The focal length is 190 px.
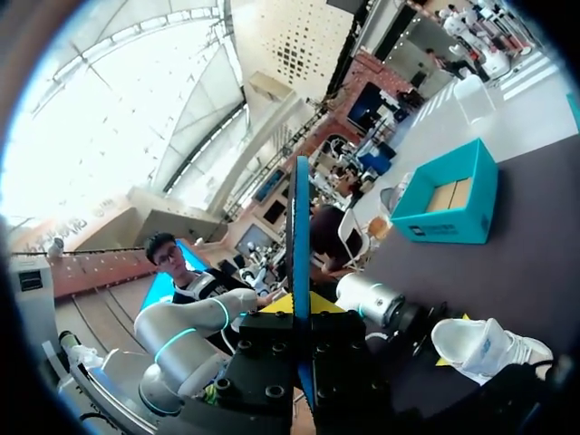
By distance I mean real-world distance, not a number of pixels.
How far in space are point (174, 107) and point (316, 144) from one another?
5547mm

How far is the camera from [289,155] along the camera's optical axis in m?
7.584

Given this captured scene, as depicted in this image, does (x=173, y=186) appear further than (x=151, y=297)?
Yes

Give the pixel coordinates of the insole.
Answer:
(299, 227)

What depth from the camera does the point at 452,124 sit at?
6.946 ft

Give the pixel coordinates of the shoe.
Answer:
(489,348)

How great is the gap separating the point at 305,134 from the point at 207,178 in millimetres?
4602

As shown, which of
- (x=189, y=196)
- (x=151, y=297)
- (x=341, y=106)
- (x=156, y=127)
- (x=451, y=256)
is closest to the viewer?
(x=451, y=256)

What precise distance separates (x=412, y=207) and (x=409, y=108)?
6177 millimetres

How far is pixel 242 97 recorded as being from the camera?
6828 millimetres

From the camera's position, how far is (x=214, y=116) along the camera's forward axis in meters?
6.225

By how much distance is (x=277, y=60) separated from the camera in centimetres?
569.5

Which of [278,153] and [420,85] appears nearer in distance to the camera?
[420,85]

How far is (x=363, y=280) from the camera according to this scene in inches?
19.19

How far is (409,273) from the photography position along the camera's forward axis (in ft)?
1.889

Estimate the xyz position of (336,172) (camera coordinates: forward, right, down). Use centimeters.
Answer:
(563.9, 101.2, -153.5)

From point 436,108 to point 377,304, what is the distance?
17.011 feet

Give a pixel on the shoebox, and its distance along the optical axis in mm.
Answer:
[449,204], 563 mm

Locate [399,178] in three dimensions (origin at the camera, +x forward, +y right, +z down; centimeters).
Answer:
(324.9, 182.4, -85.5)

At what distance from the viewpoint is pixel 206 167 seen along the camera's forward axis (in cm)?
713.4
